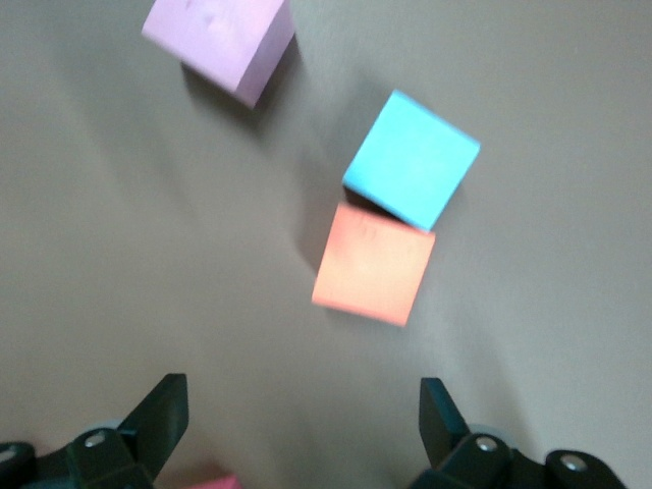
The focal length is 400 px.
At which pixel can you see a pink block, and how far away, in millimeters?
[219,42], 222 millimeters

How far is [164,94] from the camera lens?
0.932 ft

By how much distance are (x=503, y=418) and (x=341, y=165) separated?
0.245 metres

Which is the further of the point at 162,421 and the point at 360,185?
the point at 360,185

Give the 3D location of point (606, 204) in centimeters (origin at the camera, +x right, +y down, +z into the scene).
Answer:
(20.7, -3.3, 29.2)

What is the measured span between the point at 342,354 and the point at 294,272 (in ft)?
0.251

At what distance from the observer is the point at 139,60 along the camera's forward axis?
0.281 metres

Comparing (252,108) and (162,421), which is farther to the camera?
(252,108)

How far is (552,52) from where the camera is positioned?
27.4cm

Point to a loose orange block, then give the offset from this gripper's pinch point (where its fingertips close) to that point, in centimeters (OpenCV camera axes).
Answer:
(374, 265), offset (3.8, -5.2, 8.0)

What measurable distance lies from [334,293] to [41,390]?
272mm

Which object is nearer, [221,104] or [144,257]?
[221,104]

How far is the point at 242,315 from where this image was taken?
1.025ft

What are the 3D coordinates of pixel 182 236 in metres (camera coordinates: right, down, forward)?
(-0.112, -0.009, 0.302)

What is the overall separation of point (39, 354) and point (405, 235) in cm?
31.1

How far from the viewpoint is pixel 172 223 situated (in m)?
0.300

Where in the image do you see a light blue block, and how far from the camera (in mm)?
[411, 159], 232 mm

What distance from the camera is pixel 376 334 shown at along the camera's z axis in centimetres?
31.3

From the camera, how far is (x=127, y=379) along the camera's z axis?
0.324 m

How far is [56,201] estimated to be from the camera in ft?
0.981
